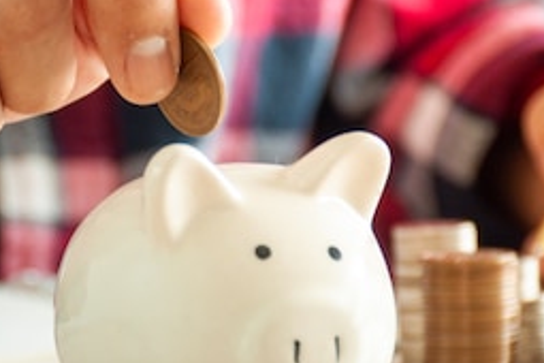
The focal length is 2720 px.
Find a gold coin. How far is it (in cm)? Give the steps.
Position in the image: (197, 88)
Edge pixels: (195, 135), (197, 37)
Apparent size = √((197 − 195)² + (135 − 37)²) = 98 px
Actual size ≈ 2.2 cm
Depth = focal length × actual size ÷ apparent size = 2720 × 2.2 ÷ 98 = 61.1 cm
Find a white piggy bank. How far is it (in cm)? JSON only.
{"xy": [231, 317], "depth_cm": 57.9}
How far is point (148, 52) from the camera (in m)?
0.608
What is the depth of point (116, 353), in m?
0.595
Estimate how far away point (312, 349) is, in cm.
58.2
